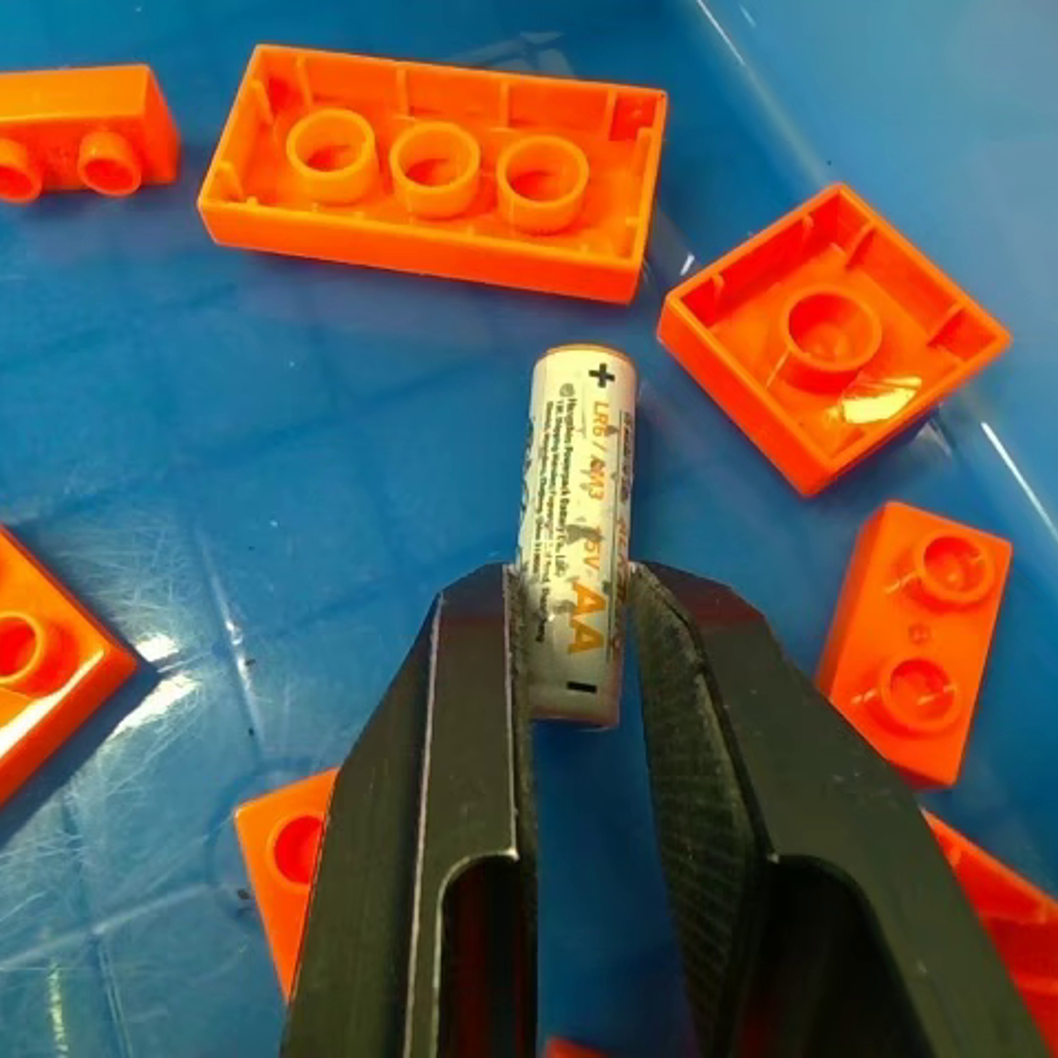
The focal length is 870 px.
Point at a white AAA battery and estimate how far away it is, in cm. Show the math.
Location: (574, 523)
Edge pixels: (520, 530), (626, 536)
Span in the image = √((626 − 520)² + (536 − 530)²) = 106 px
Actual span ≈ 1.3 cm
Depth = focal length × actual span / span in the image = 870 × 1.3 / 106 = 10.7 cm
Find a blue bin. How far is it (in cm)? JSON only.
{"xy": [256, 450], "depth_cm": 12.5}
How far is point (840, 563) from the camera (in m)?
0.12
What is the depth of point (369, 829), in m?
0.06
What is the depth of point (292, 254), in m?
0.14
